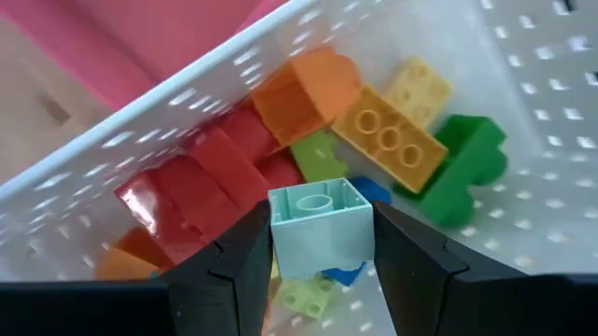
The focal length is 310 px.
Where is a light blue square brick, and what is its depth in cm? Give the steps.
Pixel: (322, 217)
Edge pixels: (273, 236), (371, 218)
Span in the image = sqrt((371 - 273)^2 + (236 - 218)^2) = 100 px
Actual span ≈ 3.1 cm
Distance from the camera = focal length * actual span / span in the image = 310 * 3.1 / 100 = 9.6 cm
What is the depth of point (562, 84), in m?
0.174
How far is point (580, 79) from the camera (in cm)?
16.4
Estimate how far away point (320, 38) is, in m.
0.126
